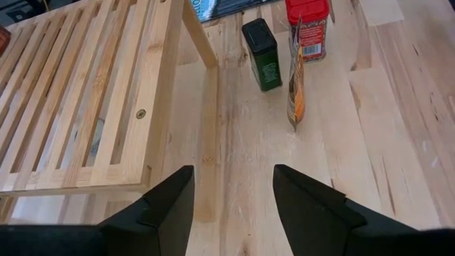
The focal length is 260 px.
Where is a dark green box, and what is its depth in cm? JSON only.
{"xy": [261, 42], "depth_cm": 32.0}
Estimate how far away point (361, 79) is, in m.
0.349
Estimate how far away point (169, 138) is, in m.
0.410
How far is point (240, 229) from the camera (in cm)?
31.1
